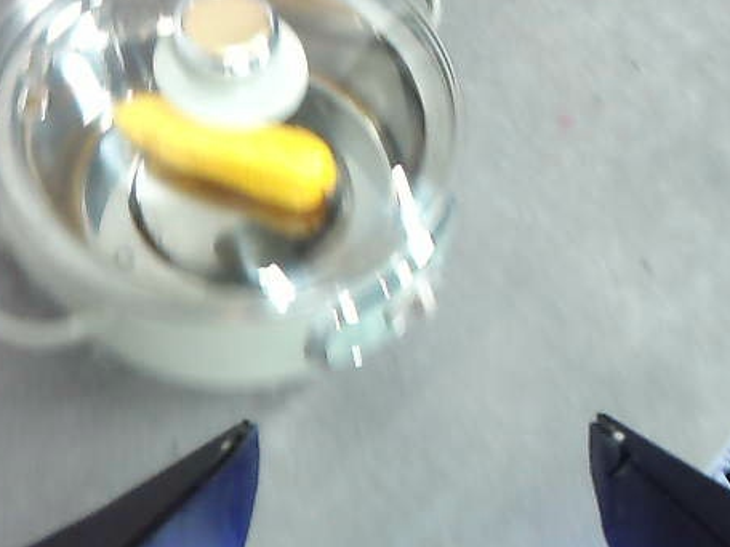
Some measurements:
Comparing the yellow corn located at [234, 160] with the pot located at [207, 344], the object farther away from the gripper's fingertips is the yellow corn.
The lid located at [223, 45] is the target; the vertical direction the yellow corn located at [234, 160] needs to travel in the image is up.
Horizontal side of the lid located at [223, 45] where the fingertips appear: right
